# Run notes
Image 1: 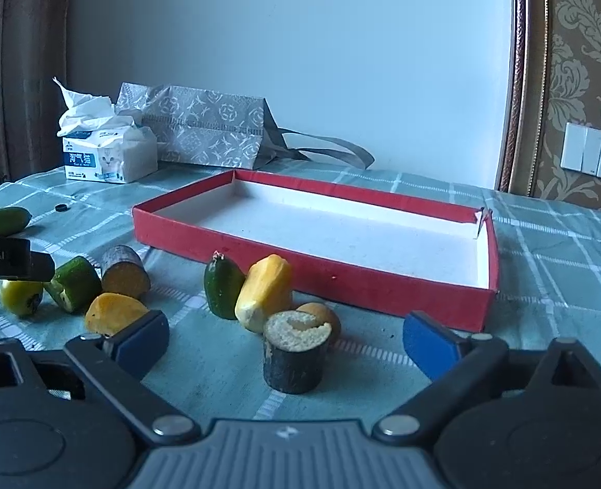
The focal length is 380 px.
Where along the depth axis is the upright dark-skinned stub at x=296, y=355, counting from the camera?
7.3 in, roughly.
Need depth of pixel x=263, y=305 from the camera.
9.0 in.
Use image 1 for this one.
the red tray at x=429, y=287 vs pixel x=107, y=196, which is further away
Pixel x=107, y=196 is further.
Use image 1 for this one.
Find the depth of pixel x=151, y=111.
Close to 23.3 in.
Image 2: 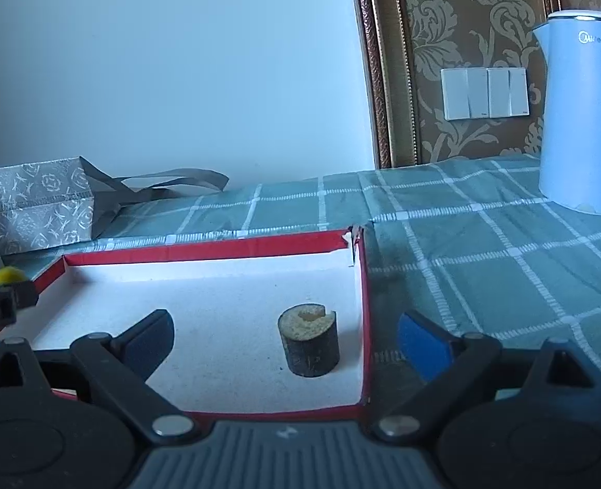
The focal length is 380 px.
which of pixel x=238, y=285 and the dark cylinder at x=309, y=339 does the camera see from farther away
I'd go with pixel x=238, y=285.
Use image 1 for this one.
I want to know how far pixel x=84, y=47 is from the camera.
Around 37.5 in.
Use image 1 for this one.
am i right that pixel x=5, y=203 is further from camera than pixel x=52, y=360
Yep.
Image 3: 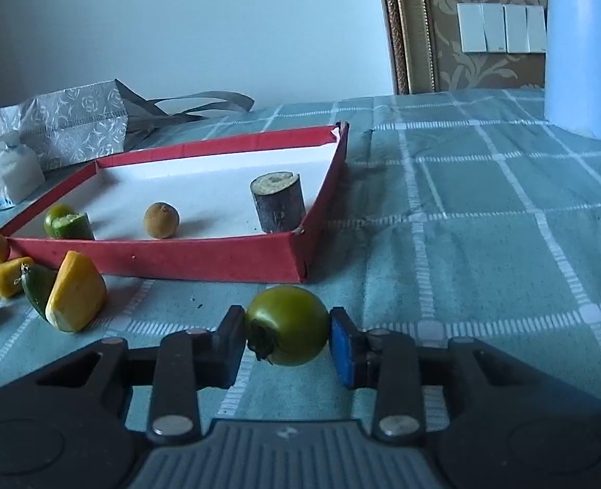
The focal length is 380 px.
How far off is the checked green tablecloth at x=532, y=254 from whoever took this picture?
About 8.1 in from the camera.
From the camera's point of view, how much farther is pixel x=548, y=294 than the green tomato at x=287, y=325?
By about 2.0 in.
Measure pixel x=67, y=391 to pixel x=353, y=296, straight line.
approx 6.5 in
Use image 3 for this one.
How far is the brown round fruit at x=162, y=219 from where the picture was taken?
I'd say 11.0 in.
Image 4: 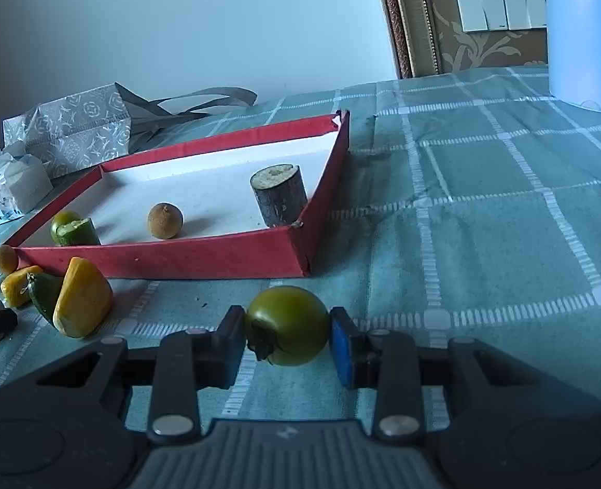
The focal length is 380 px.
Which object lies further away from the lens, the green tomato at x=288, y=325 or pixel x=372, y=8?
Pixel x=372, y=8, it's more distant.
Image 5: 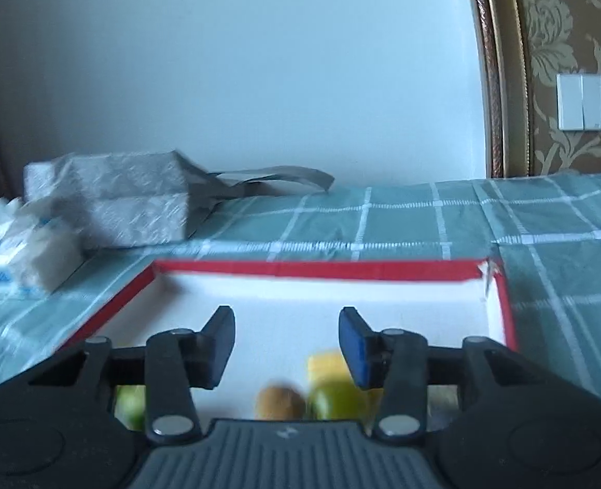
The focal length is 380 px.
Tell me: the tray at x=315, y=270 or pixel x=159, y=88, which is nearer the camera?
The tray at x=315, y=270, it seems.
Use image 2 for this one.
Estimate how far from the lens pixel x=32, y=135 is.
The depth is 27.6 in.
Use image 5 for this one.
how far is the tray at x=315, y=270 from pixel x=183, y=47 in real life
About 22.6 in.
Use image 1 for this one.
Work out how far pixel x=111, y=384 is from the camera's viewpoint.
The depth is 2.7 in.
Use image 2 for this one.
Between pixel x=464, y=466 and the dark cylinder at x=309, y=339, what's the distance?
My estimate is 6.7 in.
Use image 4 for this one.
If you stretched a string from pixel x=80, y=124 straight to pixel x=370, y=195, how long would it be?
Around 19.4 in.
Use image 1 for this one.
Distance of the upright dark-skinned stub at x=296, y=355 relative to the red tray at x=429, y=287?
I get 4.2 in.
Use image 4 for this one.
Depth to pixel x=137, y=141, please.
Looks like 21.5 in.
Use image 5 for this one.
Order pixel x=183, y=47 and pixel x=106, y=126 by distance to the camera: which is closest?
Pixel x=183, y=47 is closer.
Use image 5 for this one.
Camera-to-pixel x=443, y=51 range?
Maybe 22.1 in.
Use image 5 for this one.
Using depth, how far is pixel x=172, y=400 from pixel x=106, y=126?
approx 34.2 in
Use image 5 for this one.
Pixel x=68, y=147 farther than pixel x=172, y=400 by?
by 29.7 in
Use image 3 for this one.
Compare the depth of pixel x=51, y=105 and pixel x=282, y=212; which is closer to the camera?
Pixel x=282, y=212, it seems.
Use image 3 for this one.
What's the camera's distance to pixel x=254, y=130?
The camera is 20.1 in from pixel x=254, y=130.
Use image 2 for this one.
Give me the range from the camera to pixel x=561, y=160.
Approximately 14.6 in.
